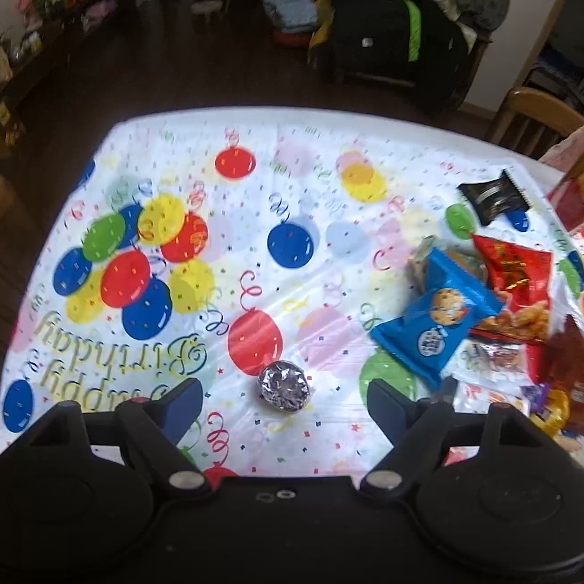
From the gripper camera's point of view, where exactly is the blue cookie pack? Please answer with x, y, z in cm using the axes x forward, y right, z down.

21.5, 10.3, 1.1

Where is the foil-wrapped ball located with respect to the camera? Answer as x, y, z in cm, with axes x forward, y right, z down.

21.3, -0.1, 5.4

